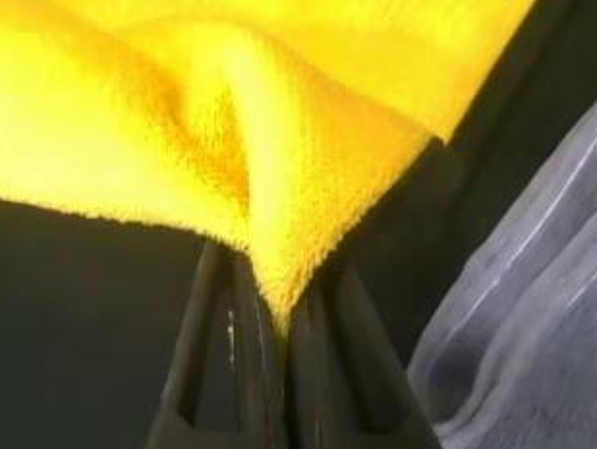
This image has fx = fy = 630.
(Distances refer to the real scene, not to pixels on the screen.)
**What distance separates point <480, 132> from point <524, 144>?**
1.3 cm

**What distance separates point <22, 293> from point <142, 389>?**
5.8 cm

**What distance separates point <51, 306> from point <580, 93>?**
18.5 cm

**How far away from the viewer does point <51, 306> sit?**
22.1 cm

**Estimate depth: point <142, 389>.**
21.9 cm

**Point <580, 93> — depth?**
19.0 cm

